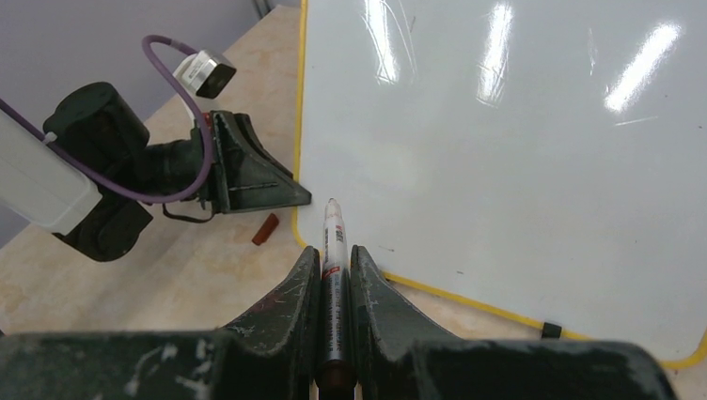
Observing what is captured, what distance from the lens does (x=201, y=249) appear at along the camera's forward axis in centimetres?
48.9

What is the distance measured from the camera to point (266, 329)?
0.252 ft

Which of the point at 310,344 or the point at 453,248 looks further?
the point at 453,248

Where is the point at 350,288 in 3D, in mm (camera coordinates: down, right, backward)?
(26, -1, -118)

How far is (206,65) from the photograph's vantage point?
37.9 cm

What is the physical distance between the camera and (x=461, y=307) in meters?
0.383

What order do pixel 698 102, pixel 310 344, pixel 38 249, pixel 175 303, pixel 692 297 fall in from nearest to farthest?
1. pixel 310 344
2. pixel 698 102
3. pixel 692 297
4. pixel 175 303
5. pixel 38 249

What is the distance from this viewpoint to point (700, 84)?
25.8 cm

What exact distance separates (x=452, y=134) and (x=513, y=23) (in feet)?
0.299

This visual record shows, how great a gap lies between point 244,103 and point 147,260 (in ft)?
0.944

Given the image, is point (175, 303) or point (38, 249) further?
point (38, 249)

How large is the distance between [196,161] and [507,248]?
29.4 centimetres

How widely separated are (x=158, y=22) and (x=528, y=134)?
66.2cm

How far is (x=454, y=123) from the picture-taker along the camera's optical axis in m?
0.330

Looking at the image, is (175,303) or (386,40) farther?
(175,303)

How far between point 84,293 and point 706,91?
0.624 m

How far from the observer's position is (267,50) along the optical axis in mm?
737

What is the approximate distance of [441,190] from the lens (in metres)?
0.350

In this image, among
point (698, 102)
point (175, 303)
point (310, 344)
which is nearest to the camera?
point (310, 344)

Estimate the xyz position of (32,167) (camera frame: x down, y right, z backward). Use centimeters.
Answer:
(-2.6, -25.9, -32.2)

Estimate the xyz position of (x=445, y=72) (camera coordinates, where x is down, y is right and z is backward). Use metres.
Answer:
(-0.101, 0.072, -0.321)

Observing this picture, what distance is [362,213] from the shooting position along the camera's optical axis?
0.385 metres
